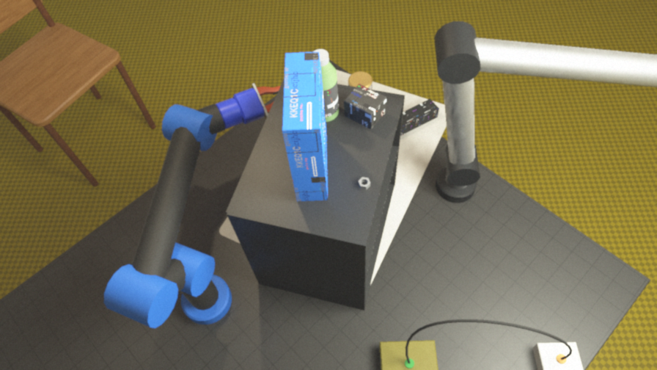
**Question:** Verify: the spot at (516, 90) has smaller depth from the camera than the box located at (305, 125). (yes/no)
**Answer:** no

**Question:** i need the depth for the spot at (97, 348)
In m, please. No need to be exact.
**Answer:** approx. 1.1 m

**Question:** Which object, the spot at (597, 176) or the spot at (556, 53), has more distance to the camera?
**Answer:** the spot at (597, 176)

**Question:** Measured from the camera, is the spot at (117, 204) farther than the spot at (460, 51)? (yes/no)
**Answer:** yes

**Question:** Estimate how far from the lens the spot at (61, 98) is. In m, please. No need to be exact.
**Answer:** approx. 1.9 m

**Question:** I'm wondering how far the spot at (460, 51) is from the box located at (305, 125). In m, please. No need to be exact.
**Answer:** approx. 0.3 m

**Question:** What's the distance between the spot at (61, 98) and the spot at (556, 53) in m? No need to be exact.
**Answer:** approx. 1.8 m

